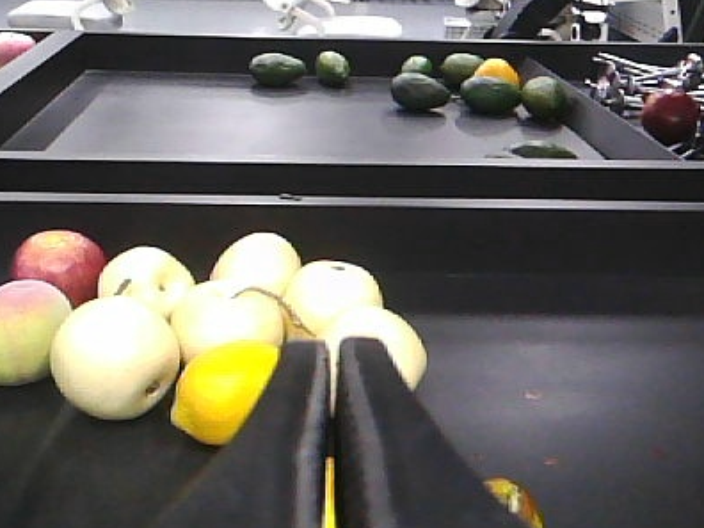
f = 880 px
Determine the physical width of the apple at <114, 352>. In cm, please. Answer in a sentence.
The real-world width of the apple at <114, 352> is close to 8.4 cm.
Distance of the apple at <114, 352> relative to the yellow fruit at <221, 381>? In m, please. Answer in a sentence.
The distance of the yellow fruit at <221, 381> from the apple at <114, 352> is about 0.077 m.
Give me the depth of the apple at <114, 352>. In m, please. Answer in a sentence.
From where the picture was taken, the apple at <114, 352> is about 0.583 m away.
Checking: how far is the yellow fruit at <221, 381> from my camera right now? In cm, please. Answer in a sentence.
The estimated depth of the yellow fruit at <221, 381> from the camera is 56.3 cm.
